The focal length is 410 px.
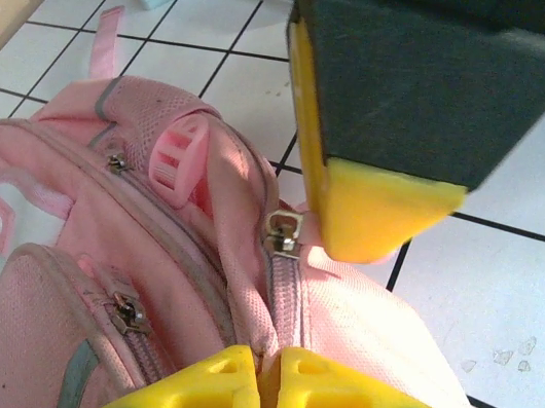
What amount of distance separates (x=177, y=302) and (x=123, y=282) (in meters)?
0.028

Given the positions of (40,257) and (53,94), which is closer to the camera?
(40,257)

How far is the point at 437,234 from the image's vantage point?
25.0cm

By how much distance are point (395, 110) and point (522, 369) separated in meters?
0.191

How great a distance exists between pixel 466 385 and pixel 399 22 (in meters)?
0.203

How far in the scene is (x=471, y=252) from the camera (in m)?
0.240

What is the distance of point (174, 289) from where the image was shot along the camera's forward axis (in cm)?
13.3

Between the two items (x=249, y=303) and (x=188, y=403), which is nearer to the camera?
(x=188, y=403)

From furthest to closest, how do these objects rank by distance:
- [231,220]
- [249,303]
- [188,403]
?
[231,220] > [249,303] > [188,403]

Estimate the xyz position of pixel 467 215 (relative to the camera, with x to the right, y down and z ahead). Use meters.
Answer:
(0.119, 0.007, 0.252)

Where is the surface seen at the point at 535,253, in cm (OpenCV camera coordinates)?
(14.7, 2.8, 23.3)

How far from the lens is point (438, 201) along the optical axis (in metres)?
0.093

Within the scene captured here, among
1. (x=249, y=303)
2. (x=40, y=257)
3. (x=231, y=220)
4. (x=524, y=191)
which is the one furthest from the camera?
(x=524, y=191)

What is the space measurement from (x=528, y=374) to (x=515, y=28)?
200 mm

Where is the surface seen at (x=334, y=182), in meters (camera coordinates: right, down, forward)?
(0.014, -0.005, 0.093)

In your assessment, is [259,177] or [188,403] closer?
[188,403]

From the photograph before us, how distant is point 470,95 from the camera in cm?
7.6

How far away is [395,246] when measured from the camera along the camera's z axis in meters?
0.113

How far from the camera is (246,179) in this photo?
13.9 centimetres

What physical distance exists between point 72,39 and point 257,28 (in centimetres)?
22.0

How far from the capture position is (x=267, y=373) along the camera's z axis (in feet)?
0.262

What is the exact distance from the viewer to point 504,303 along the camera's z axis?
223 millimetres
